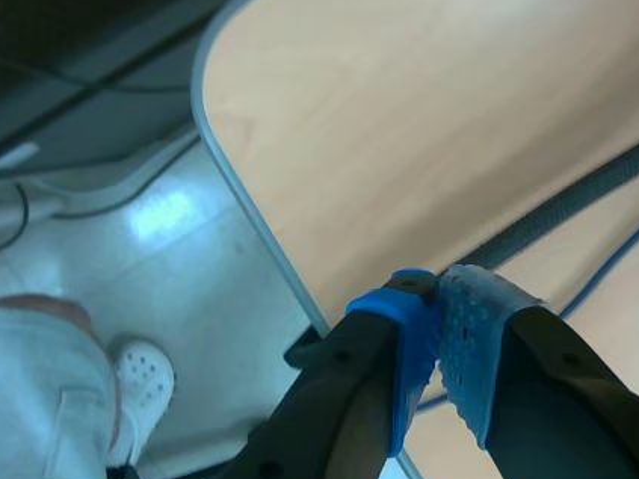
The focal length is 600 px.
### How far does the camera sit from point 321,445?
I'd say 0.071 m.

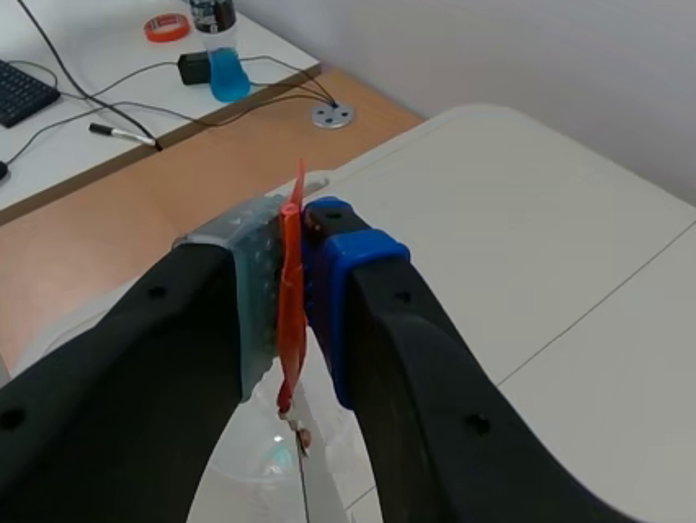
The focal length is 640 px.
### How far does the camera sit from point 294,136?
I'd say 1.044 m.

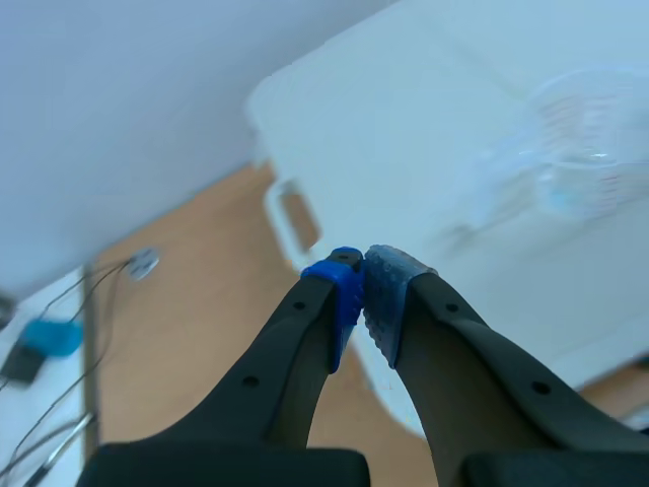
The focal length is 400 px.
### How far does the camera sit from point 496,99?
I'd say 0.434 m.

